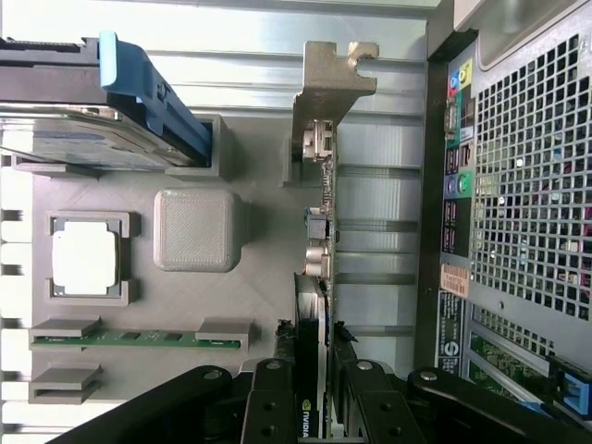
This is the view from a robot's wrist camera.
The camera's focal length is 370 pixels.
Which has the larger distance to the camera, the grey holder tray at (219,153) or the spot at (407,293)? The spot at (407,293)
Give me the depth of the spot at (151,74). Around 4.8 inches
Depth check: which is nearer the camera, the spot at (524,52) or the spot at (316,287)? The spot at (316,287)
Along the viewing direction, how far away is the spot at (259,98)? Around 10.6 inches
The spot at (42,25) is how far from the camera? Around 10.3 inches
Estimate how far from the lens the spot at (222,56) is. Around 10.5 inches
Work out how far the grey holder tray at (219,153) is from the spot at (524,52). Around 6.7 inches
